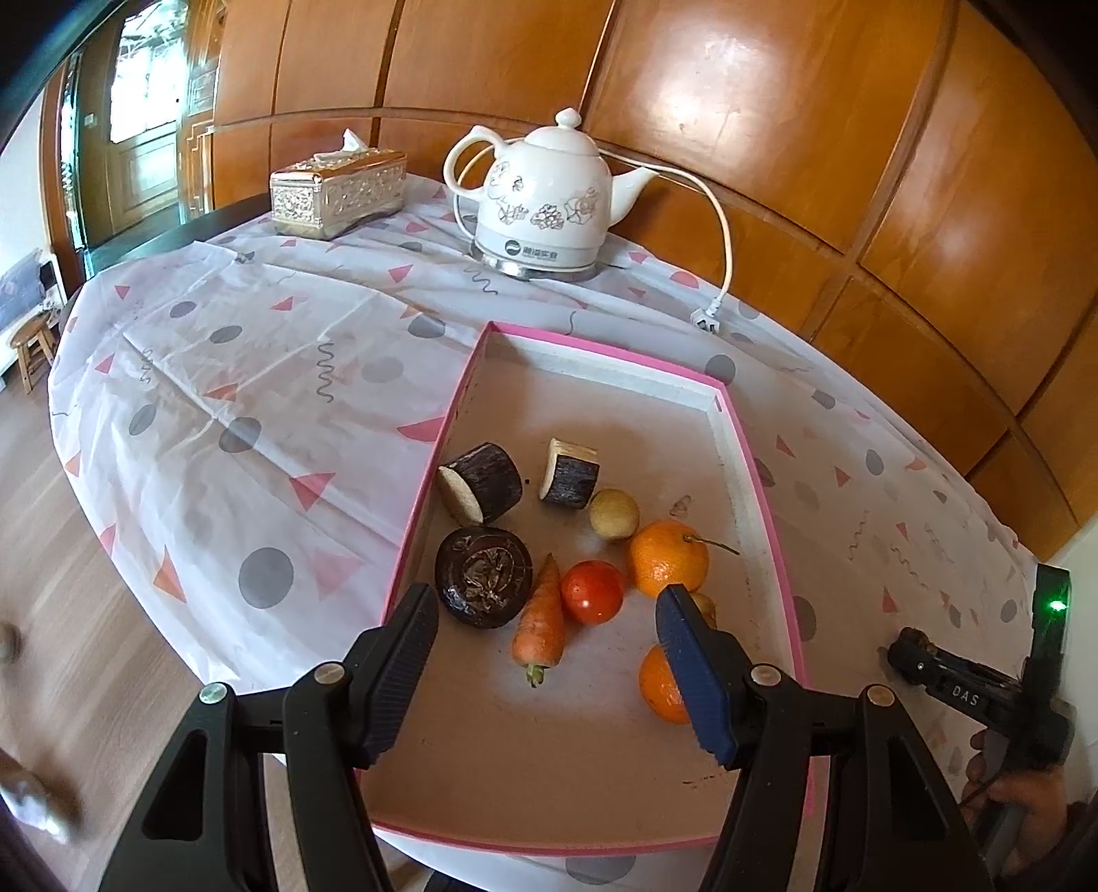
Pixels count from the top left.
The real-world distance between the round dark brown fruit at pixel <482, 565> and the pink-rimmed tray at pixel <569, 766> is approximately 9.3 cm.
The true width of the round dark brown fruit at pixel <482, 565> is 4.1 cm.
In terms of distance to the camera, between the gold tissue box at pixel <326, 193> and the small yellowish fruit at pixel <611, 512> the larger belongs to the gold tissue box.
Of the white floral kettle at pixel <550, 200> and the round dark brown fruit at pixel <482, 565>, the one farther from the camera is the white floral kettle.
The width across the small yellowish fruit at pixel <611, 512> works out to 2.6 cm.
